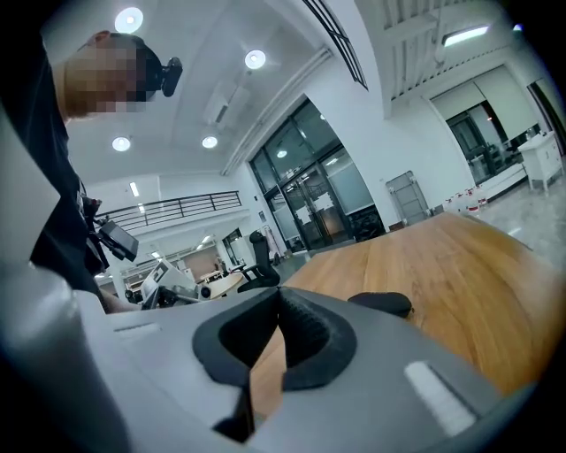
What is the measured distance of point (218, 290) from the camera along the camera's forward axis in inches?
48.70

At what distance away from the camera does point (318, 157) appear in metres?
3.383

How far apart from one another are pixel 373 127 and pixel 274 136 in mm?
3183

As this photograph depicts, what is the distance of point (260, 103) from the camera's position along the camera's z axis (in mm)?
3447

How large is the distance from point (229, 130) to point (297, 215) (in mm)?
3920

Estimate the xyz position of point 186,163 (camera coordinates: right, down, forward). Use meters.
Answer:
(-3.637, -2.278, 4.278)

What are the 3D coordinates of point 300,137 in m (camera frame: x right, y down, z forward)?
(0.599, -2.584, 3.656)

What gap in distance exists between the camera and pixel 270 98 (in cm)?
323.3

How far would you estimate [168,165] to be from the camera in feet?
12.509

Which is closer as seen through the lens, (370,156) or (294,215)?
(370,156)

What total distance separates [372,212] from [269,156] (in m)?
3.880

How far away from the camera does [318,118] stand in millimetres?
3137

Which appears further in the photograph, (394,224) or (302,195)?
(302,195)

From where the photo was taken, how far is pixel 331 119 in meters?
2.654

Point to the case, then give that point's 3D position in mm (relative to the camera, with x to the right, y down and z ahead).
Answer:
[381,303], at (218, 176, 221)

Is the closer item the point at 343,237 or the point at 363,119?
the point at 363,119

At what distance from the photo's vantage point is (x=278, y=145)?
4.278m

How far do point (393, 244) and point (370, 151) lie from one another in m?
2.775
